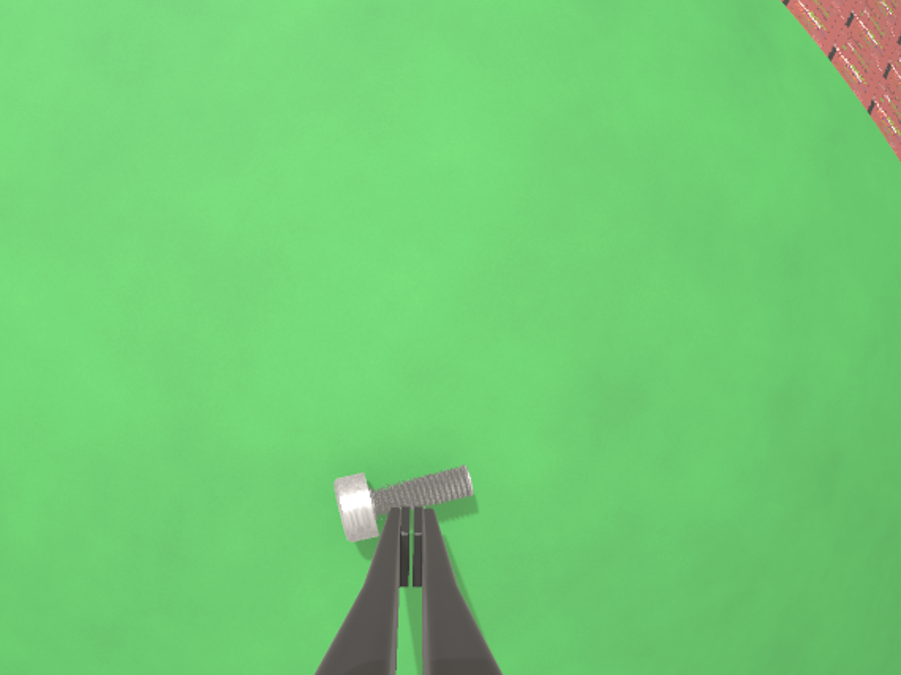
> To get the tool pointing straight at the bolt, which way do I go and by how much?
Right: 0.001 m, up: 0.010 m
> How far forward until the jaws are level with the surface at [802, 495]?
Roughly 0.039 m
> Camera view: the surface at [802, 495] left or right of the gripper?
Right
